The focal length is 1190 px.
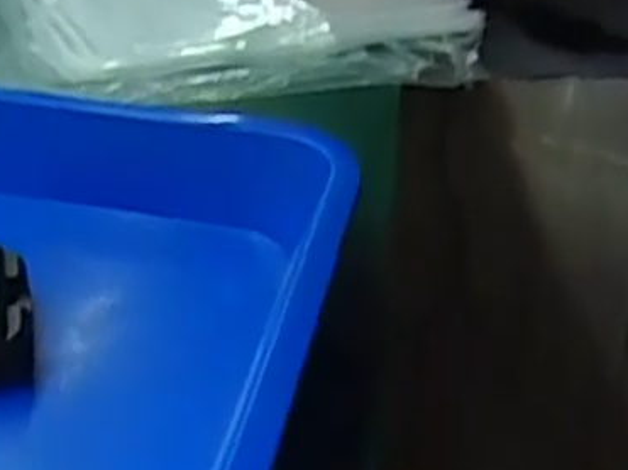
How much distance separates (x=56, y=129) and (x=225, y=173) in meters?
0.08

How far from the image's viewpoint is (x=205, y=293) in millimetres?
487

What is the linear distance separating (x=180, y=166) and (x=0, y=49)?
0.20m

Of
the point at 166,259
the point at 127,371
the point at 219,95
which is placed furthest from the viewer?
the point at 219,95

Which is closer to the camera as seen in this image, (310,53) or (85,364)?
(85,364)

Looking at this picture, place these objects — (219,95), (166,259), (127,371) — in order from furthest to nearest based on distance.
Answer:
(219,95) → (166,259) → (127,371)

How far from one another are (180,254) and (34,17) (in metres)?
0.26

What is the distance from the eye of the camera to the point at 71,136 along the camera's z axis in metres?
0.53

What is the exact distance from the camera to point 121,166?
53.0 centimetres

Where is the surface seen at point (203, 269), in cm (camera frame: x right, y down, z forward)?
(-4.7, 1.5, 50.4)

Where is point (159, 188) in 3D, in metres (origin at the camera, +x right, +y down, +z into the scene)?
(-0.069, -0.021, 0.529)

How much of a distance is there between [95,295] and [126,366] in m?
0.05

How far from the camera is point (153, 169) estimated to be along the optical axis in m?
0.53

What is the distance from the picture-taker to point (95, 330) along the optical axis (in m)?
0.47

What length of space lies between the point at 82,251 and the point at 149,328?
6.8cm

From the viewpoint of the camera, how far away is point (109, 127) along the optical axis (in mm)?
527

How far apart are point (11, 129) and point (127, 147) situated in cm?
5.5

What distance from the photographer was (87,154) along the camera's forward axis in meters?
0.53

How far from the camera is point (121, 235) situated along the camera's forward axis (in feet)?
1.73

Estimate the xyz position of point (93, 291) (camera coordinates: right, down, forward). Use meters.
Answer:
(-0.092, 0.024, 0.495)

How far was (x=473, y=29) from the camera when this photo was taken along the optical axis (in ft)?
2.34

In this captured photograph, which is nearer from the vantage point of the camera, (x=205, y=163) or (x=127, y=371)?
(x=127, y=371)

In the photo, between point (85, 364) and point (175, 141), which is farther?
point (175, 141)
